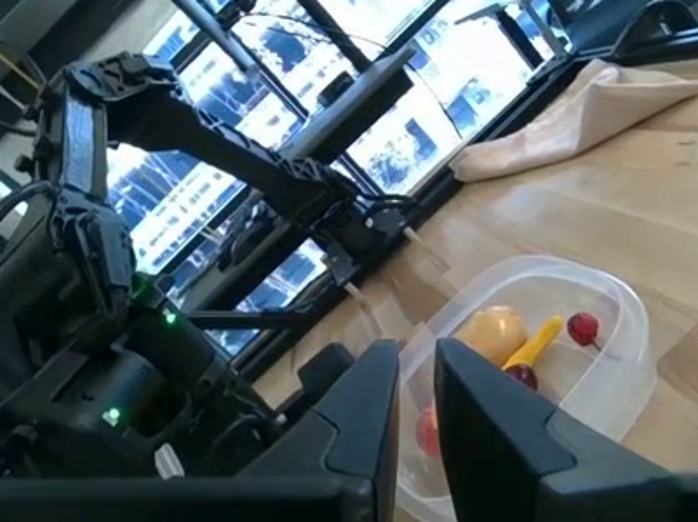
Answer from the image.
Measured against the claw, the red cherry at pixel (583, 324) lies right.
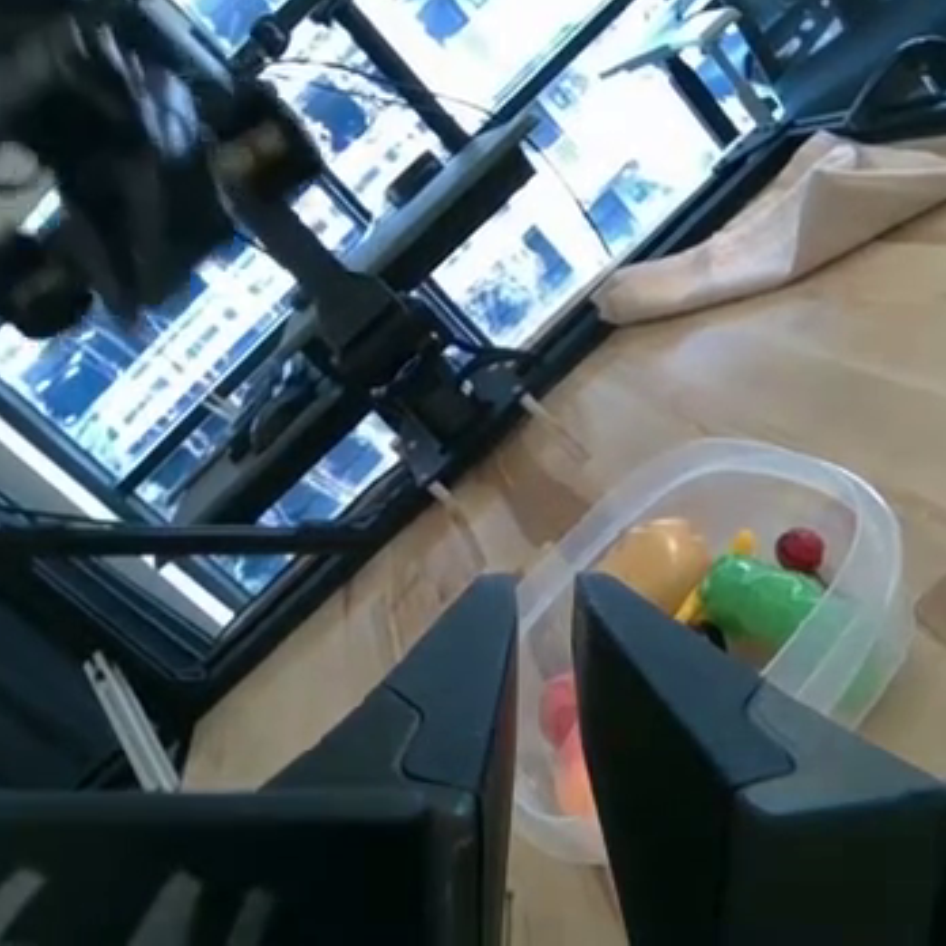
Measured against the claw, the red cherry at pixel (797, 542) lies right.
